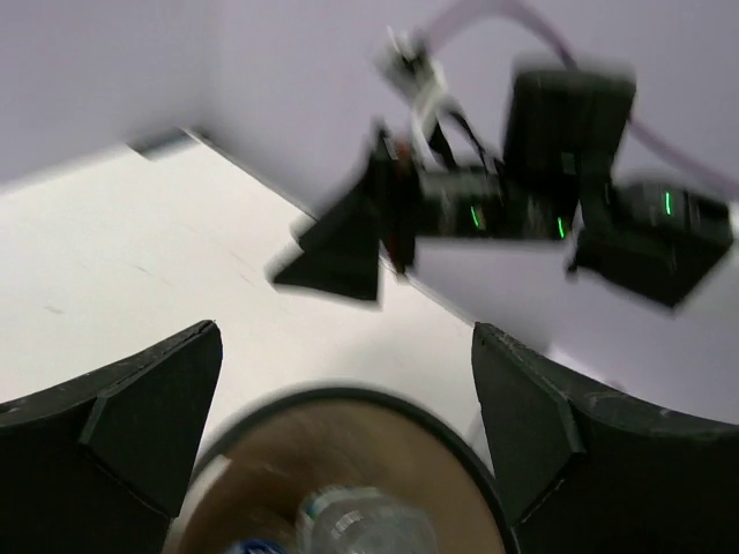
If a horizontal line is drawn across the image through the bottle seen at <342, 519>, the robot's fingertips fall above it.
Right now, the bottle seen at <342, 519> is 0.160 meters from the gripper tips.
